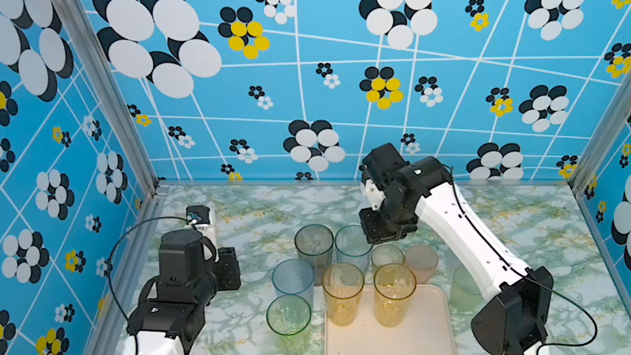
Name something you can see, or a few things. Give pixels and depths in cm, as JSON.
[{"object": "green clear glass", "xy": [288, 317], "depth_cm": 90.8}]
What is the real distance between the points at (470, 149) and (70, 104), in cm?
94.5
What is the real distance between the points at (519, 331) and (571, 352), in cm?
39.5
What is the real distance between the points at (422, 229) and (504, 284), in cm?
54.0
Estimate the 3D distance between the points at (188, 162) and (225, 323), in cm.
49.0
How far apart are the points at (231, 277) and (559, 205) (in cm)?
88.4
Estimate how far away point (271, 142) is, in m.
1.180
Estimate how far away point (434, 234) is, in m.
1.119
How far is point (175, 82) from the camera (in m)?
1.033
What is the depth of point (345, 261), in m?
0.931
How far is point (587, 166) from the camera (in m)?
1.196
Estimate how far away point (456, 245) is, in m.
0.652
